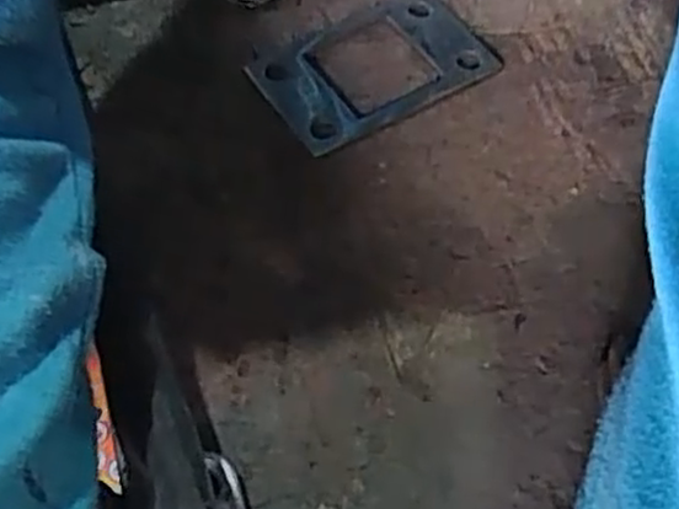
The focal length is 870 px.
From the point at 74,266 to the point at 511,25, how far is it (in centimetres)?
28.5

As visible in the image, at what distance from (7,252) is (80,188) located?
43 millimetres

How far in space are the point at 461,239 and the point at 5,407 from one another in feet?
0.698

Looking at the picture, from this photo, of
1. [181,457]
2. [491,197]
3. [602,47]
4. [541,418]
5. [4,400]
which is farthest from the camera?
[602,47]

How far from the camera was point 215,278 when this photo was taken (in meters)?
0.360

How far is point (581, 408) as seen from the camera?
32.5cm

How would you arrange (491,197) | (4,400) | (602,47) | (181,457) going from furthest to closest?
(602,47) > (491,197) > (181,457) > (4,400)

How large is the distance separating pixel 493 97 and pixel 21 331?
26.8cm

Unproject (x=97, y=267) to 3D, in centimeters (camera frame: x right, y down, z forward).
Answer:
(-6.9, 0.4, 25.4)

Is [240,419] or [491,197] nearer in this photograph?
[240,419]

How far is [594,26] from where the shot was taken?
0.443m

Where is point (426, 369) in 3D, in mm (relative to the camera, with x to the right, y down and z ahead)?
(34, 45, 336)

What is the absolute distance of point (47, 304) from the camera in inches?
8.93

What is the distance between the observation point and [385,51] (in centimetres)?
44.1

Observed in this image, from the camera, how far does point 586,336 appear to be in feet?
1.128

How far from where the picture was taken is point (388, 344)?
34.3cm

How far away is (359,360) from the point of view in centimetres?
34.0

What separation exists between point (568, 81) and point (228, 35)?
0.171m

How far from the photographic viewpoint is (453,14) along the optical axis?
1.472ft

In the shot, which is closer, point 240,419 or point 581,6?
point 240,419

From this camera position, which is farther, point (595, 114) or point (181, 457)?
point (595, 114)

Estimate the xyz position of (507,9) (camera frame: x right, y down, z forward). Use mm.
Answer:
(87, -127, 452)

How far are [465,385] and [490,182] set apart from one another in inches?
4.02
